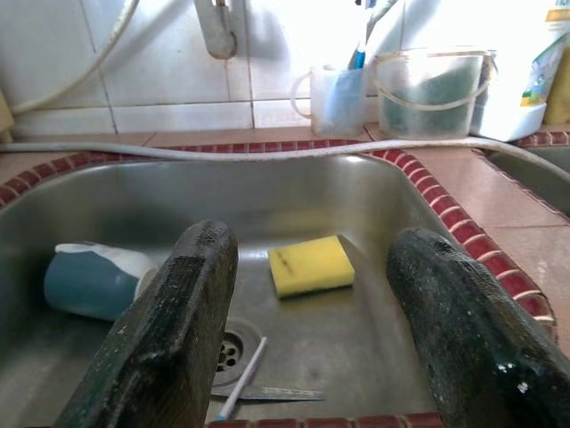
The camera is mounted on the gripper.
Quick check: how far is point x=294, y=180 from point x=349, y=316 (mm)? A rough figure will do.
169 mm

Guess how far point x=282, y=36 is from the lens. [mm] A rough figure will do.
442 mm

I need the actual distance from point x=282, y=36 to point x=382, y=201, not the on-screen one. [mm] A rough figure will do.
237 mm

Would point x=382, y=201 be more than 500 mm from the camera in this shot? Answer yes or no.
no

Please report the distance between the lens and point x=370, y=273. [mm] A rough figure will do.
432 mm

